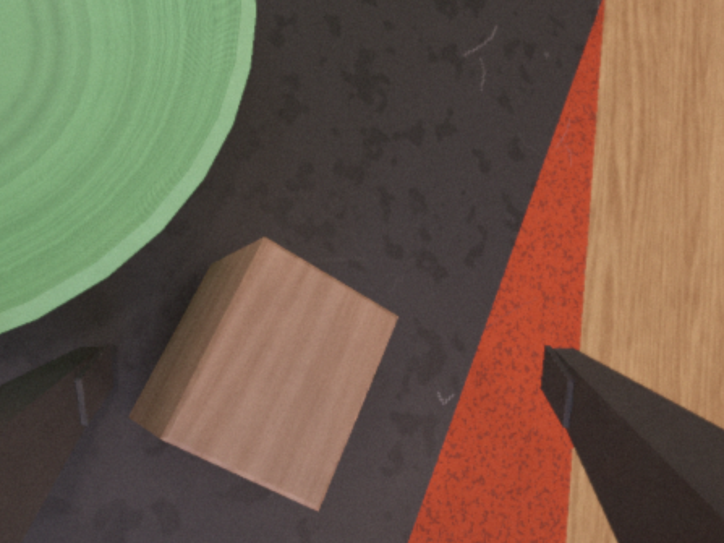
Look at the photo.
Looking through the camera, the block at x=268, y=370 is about 11.4 centimeters away.
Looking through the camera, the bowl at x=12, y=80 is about 13.4 centimeters away.
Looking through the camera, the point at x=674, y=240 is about 166.4 centimeters away.
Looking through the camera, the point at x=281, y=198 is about 16.5 centimeters away.
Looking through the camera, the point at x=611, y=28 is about 165.8 centimeters away.
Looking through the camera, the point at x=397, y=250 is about 17.9 centimeters away.
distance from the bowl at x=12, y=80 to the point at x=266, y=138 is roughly 6.0 centimeters
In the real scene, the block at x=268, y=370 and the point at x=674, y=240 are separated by 175.5 centimeters, point to point.
